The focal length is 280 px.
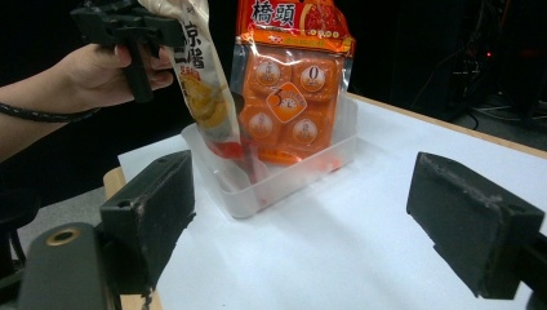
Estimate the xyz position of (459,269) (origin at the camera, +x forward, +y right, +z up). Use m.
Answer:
(0.069, 0.047, -0.029)

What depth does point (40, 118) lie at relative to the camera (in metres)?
0.338

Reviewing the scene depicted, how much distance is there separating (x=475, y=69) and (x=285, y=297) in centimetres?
196.4

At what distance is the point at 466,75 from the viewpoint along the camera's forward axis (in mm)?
1638

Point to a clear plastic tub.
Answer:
[288,176]

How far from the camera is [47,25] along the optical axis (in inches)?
37.35

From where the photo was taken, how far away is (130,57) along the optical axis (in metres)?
0.292

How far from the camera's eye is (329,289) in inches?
10.50

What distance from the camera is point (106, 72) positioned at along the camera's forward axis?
1.031 feet

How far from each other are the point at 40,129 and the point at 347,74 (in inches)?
16.77

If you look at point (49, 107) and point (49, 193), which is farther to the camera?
point (49, 193)

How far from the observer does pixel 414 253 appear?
0.287 meters

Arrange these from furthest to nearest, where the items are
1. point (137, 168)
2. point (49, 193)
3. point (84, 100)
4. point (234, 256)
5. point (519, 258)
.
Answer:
point (49, 193) > point (137, 168) > point (84, 100) > point (234, 256) > point (519, 258)

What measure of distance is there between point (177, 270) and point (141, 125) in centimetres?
120.4

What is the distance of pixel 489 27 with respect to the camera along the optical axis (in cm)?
163.2

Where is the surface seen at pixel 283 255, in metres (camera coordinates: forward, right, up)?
(0.308, 0.011, -0.111)

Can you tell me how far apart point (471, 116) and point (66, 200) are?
7.673 feet

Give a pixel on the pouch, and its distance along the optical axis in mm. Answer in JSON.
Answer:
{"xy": [201, 91], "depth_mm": 253}

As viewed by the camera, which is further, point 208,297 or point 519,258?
point 208,297
